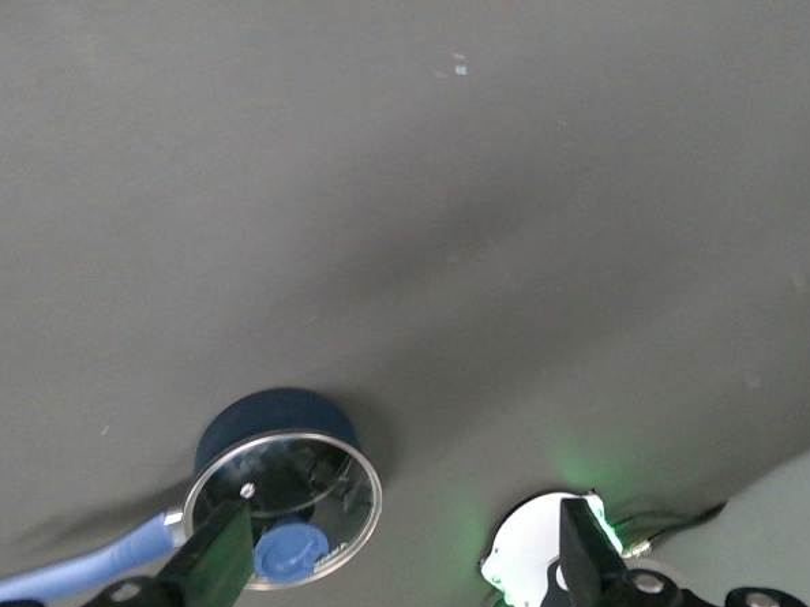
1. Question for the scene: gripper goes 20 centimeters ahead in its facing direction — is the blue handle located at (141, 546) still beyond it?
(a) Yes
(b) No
(a) Yes
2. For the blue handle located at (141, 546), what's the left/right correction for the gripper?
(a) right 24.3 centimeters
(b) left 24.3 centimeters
(b) left 24.3 centimeters
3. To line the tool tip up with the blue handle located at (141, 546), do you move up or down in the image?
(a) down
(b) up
(a) down
